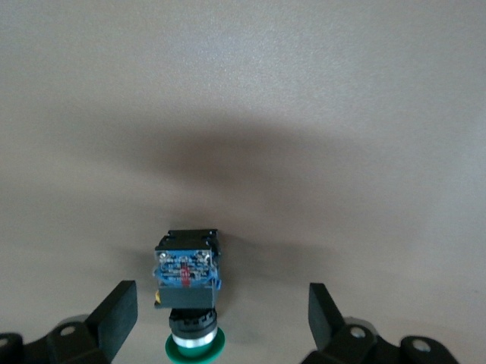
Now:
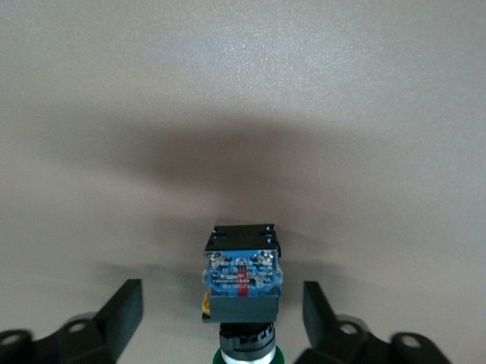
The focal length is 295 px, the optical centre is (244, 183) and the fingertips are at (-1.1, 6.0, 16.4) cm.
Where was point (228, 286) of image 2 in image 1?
[173, 278]
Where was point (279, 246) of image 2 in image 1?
[216, 247]
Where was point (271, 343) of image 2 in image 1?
[212, 325]
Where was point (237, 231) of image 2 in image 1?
[184, 235]
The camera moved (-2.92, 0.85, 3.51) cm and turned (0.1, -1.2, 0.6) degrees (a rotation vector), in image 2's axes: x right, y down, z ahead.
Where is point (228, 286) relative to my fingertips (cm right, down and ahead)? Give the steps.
Match in image 1: (173, 278)
Lens distortion: small
Without the rotation = (173, 278) rotated by (-0.1, 1.2, -0.6) degrees = (180, 279)
Parallax in x = 180 - 228 = -48 px
Pixels from centre = 180 - 244 = -64 px
Depth = (focal length · move right - pixels from centre · move ahead) / parallax = (295 · (-2.92) - (-64) · 3.51) / (-48) = (-861.4 - (-224.64)) / (-48) = -636.76 / (-48) = 13.3 cm
Right of the camera = (x - centre x) · depth / focal length = (228 - 244) · 13.3 / 295 = -0.7 cm
Down from the camera = (y - centre y) · depth / focal length = (286 - 183) · 13.3 / 295 = 4.6 cm
Offset = (right, down, depth) - fingertips = (-0.7, 4.6, 13.3) - (-1.1, 6.0, 16.4) = (0.4, -1.4, -3.1) cm
If I closed now, would that point be between the fingertips? maybe
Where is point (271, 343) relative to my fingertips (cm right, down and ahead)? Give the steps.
Match in image 1: (212, 325)
Lens distortion: small
Without the rotation = (212, 325) rotated by (-0.1, 1.2, -0.6) degrees = (220, 326)
Parallax in x = 220 - 271 = -51 px
Pixels from centre = 220 - 244 = -24 px
Depth = (focal length · move right - pixels from centre · move ahead) / parallax = (295 · (-2.92) - (-24) · 3.51) / (-51) = (-861.4 - (-84.24)) / (-51) = -777.16 / (-51) = 15.2 cm
Right of the camera ≈ 1.4 cm
Down from the camera ≈ 8.4 cm
Offset = (right, down, depth) - fingertips = (1.4, 8.4, 15.2) - (-1.1, 6.0, 16.4) = (2.5, 2.4, -1.2) cm
If I closed now, would that point be between the fingertips? no
